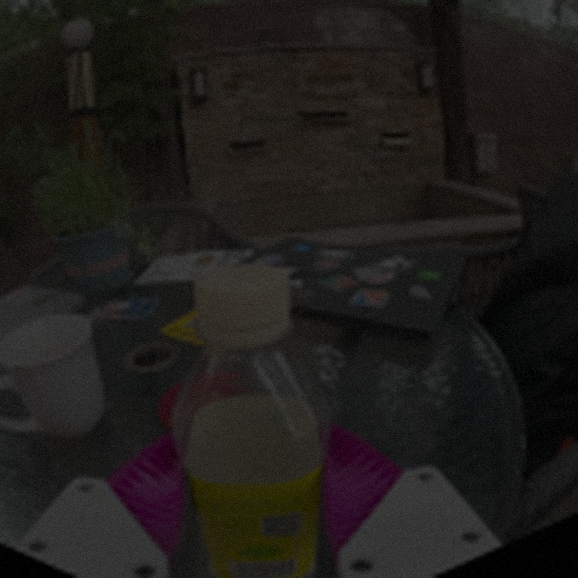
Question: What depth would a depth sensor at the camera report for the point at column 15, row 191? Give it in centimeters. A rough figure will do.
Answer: 280 centimetres

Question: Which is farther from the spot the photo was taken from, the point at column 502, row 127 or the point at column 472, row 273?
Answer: The point at column 502, row 127

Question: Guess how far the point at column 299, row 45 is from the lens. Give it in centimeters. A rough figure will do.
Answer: 313 centimetres

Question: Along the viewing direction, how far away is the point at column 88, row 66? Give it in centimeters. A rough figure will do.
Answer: 217 centimetres

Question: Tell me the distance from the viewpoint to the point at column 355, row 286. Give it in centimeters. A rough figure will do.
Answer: 52 centimetres

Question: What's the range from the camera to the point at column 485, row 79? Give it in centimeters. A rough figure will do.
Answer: 347 centimetres

